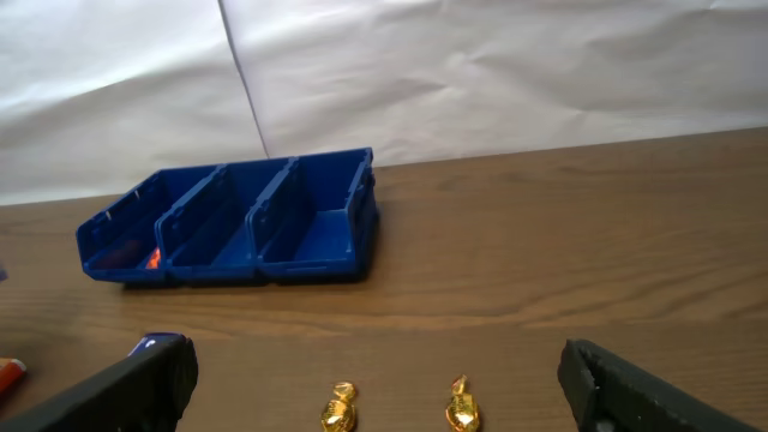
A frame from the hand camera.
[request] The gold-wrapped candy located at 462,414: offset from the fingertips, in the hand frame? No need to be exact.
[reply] Right by 2 inches; down by 6 inches; forward by 3 inches.
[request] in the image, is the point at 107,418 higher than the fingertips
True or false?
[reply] False.
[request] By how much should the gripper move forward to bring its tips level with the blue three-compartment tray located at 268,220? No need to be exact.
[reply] 11 inches.
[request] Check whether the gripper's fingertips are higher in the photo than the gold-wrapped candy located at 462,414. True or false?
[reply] True.
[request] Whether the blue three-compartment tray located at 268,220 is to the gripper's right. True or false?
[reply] False.
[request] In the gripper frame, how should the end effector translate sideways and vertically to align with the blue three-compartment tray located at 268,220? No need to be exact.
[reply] Left by 5 inches; down by 4 inches.
